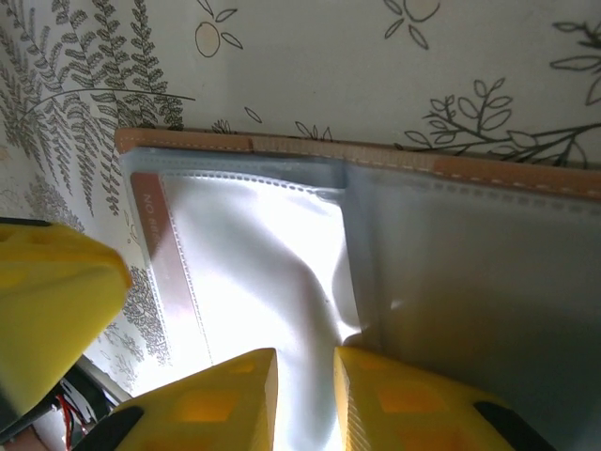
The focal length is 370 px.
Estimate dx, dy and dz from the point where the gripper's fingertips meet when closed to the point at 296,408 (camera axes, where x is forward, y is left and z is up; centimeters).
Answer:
(2.7, 0.4, -2.5)

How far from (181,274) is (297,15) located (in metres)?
0.095

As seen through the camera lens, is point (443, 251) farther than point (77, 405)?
No

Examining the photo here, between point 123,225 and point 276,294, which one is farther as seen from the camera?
point 123,225

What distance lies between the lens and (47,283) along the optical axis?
0.331 feet

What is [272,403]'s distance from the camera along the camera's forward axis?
8.1 centimetres

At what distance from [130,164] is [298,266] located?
7.0 centimetres

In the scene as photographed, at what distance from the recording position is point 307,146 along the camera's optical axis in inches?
3.20

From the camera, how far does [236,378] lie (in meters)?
0.074

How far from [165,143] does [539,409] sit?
113 mm

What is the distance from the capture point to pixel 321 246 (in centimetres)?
8.5

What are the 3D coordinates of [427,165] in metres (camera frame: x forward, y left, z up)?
(0.066, -0.023, 0.011)

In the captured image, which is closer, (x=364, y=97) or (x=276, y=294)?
(x=364, y=97)

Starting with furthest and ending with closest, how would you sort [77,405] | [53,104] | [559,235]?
[77,405] → [53,104] → [559,235]

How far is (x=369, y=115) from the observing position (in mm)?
71

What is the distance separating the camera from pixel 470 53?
5.7cm

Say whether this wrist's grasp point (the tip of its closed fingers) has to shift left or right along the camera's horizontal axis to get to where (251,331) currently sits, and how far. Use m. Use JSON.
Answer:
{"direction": "left", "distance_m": 0.018}

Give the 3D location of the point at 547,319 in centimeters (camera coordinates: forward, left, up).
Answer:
(6.3, -4.2, -1.6)

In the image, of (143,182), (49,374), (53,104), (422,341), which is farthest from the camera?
(53,104)

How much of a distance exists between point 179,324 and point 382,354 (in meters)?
0.095

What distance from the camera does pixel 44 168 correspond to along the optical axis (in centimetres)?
18.0

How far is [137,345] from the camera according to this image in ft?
0.638

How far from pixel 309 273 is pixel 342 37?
0.174 ft

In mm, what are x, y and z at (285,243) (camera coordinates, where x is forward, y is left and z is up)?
(92, 4, -5)

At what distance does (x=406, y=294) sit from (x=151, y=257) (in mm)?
103

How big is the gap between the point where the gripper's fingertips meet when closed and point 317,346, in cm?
0.8

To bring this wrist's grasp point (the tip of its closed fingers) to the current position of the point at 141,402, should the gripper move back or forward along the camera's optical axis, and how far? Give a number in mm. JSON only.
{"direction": "back", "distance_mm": 28}
